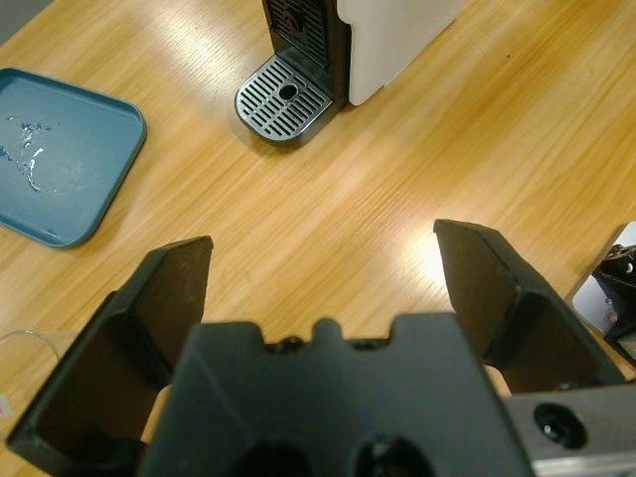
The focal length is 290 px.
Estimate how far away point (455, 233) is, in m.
0.107
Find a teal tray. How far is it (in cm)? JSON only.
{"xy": [55, 153], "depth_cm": 31.6}
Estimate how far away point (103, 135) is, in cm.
31.8
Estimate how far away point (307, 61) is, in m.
0.274
